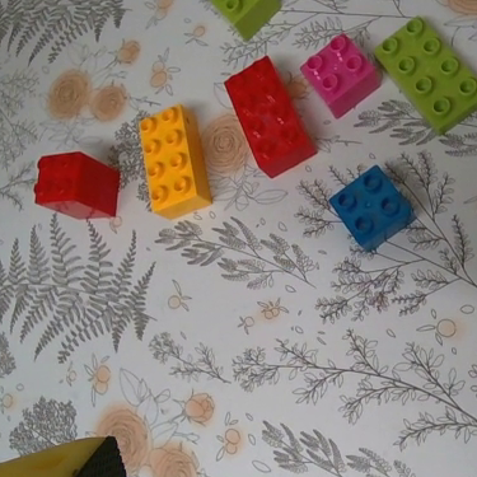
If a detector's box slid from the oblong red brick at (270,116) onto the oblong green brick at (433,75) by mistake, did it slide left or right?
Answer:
Right.
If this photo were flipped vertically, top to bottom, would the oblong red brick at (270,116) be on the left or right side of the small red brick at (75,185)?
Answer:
Right.
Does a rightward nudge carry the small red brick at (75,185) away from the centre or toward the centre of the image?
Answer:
Toward the centre.
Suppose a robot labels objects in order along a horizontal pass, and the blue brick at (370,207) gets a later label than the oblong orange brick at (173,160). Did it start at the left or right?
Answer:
Left.
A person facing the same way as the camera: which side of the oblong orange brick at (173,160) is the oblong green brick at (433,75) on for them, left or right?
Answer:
Right.
